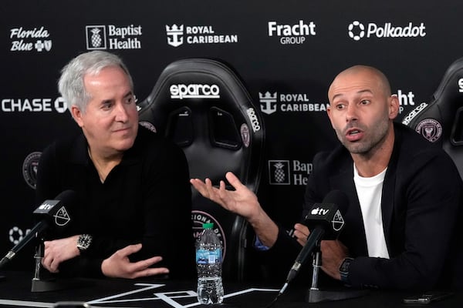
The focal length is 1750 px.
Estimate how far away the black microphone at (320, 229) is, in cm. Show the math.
Opposite edges: (342, 192), (280, 294)
Real span across the line of sight ≈ 32.2 cm
Span in the image = sqrt((342 - 280)^2 + (294 - 192)^2) = 119 px
Depth = focal length * real span / span in the image = 1750 * 32.2 / 119 = 473.5 cm
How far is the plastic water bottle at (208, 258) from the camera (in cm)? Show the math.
Opposite edges: (208, 222), (210, 304)
Real span across the line of sight ≈ 25.7 cm
Span in the image = sqrt((210 - 208)^2 + (304 - 222)^2) = 82 px
Depth = focal length * real span / span in the image = 1750 * 25.7 / 82 = 548.5 cm
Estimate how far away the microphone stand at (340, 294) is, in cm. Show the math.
Opposite edges: (307, 291), (366, 291)
Real span across the line of sight ≈ 16.5 cm
Span in the image = 366 - 307 = 59 px
Depth = focal length * real span / span in the image = 1750 * 16.5 / 59 = 489.4 cm
